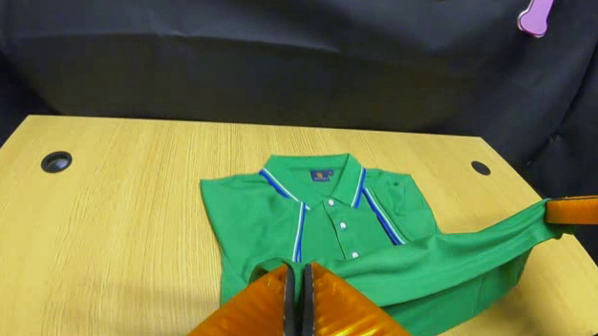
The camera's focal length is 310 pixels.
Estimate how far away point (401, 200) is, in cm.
42.4
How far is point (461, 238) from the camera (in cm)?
20.9
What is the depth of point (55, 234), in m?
0.248
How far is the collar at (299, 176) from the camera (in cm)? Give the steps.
Actual span ≈ 15.1 cm
Opposite edges: (263, 175), (363, 180)
Span in the image = √((363 - 263)² + (180 - 175)²) = 100 px
Depth = focal length · actual span / span in the image = 310 · 15.1 / 100 = 46.8 cm
